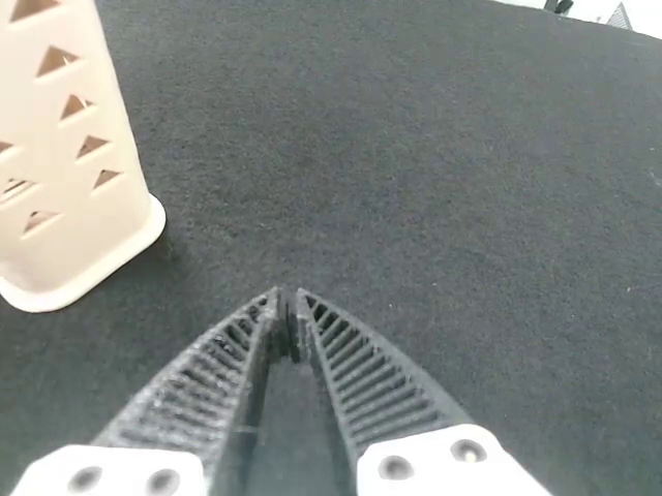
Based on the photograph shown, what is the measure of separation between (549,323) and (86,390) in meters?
0.185

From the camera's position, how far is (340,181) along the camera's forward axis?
23.8 cm

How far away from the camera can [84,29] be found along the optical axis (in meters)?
0.130

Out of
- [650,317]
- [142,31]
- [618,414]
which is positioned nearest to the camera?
[618,414]

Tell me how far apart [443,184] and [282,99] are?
10.4 centimetres

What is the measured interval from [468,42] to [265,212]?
197 mm

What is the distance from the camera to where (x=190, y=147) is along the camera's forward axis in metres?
0.244

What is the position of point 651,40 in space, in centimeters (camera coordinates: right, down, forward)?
(23.5, -14.5, 33.8)

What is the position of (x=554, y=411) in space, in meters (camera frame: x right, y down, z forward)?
(0.087, 0.065, 0.179)

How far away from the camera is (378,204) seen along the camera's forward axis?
9.09 inches

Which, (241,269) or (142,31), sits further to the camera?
(142,31)

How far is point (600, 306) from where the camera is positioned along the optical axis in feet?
0.677

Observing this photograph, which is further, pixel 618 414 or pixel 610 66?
pixel 610 66

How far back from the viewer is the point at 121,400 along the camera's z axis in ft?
0.556

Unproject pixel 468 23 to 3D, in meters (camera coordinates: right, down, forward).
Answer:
(0.100, -0.153, 0.331)

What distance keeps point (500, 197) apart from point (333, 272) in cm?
9.8

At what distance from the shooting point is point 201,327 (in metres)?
0.187

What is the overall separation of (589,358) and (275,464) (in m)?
0.131

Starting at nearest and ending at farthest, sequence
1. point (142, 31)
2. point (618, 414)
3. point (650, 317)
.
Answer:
1. point (618, 414)
2. point (650, 317)
3. point (142, 31)

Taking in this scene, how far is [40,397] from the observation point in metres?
0.168

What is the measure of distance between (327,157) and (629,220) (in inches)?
6.12

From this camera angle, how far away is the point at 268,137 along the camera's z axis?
0.252 meters

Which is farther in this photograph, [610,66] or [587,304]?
[610,66]
